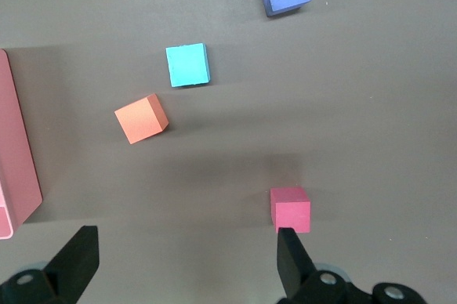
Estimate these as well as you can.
**Question:** The block near 142,119 is on the left or the right of the end effector? Reply in plain English.
**Answer:** To bring the tool in line with the block near 142,119, nudge it left.

**Question:** Using the camera on my hand, how far up or down is the block near 142,119 from where I point? Reply in plain English.
**Answer:** The vertical component of the block near 142,119's offset from the gripper axis, in the wrist image, is 34 millimeters up.

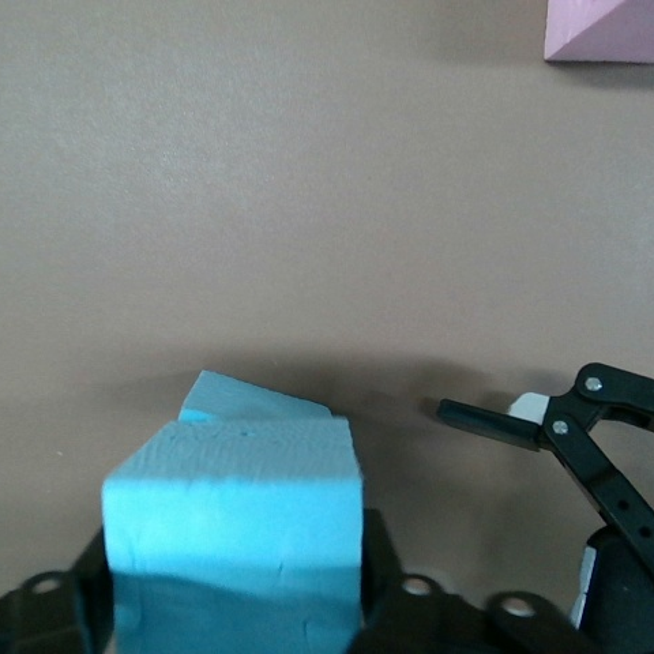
**Question:** Using the camera on my hand, how far up or down is the block near 232,518 from where I point? Reply in plain English.
**Answer:** The vertical component of the block near 232,518's offset from the gripper axis, in the wrist image, is 25 millimeters up.

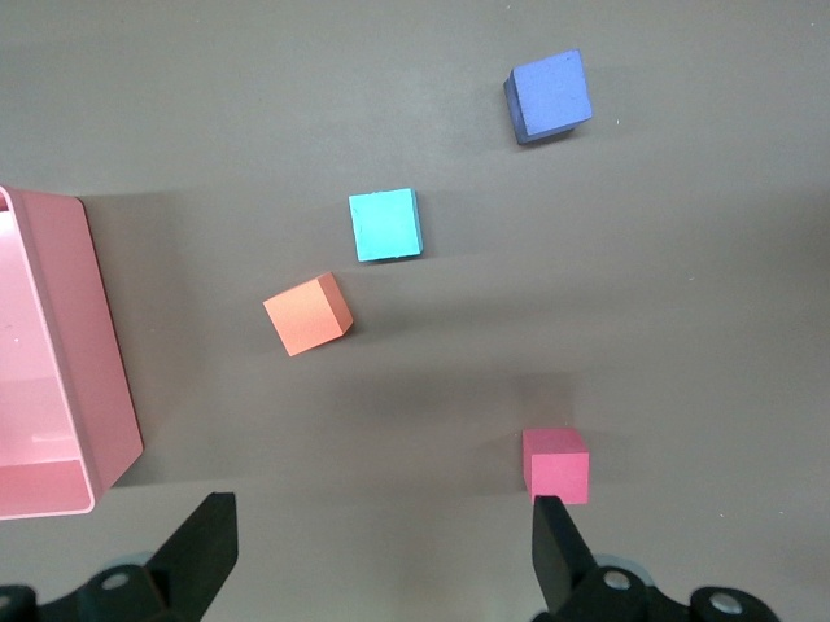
**Question:** Using the camera on my hand, how far up or down is the block near 549,103 from where I point? Reply in plain English.
**Answer:** The vertical component of the block near 549,103's offset from the gripper axis, in the wrist image, is 222 millimeters up.

